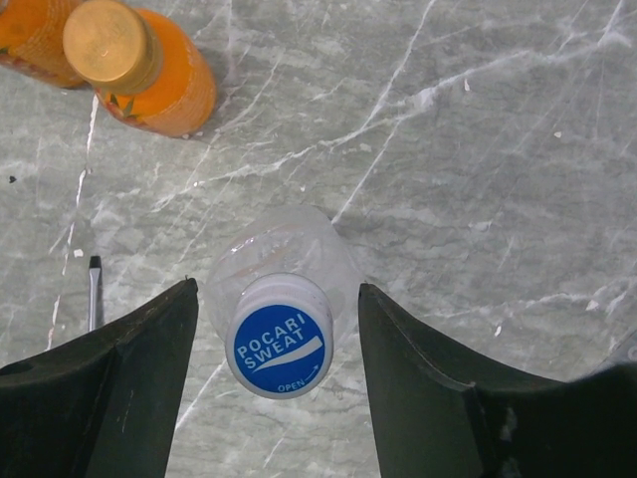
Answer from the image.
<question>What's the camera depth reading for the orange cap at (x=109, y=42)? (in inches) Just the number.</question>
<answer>7.7</answer>
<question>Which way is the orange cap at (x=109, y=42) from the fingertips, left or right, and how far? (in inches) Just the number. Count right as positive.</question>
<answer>-3.1</answer>
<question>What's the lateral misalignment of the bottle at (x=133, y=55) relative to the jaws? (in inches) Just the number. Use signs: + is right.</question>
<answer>-2.6</answer>
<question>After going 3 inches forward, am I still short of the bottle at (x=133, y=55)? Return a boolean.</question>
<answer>true</answer>
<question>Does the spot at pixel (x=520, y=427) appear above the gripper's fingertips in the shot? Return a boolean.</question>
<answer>false</answer>
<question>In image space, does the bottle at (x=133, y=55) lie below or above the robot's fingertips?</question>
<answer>above</answer>
